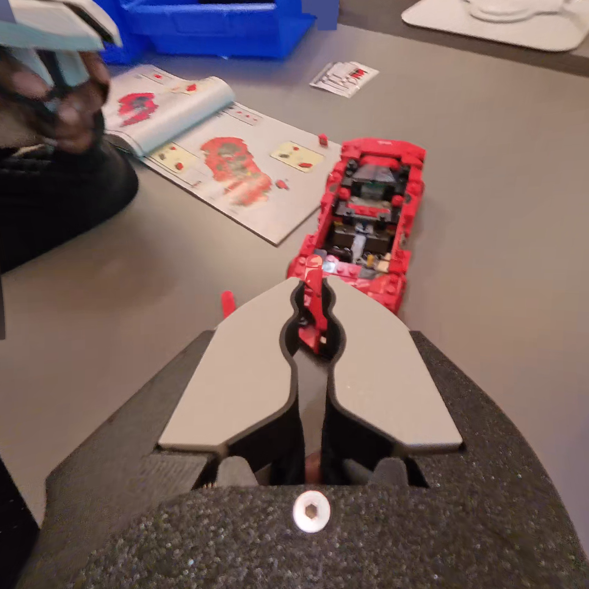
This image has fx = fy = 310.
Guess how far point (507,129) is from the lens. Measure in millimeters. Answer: Roughly 274 mm.
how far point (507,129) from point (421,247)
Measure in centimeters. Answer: It's about 17.2 cm.
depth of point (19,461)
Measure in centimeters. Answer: It's about 17.6 cm away.
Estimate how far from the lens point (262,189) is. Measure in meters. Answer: About 0.271 m from the camera.
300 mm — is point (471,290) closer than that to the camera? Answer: Yes.
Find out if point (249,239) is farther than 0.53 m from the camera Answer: No.
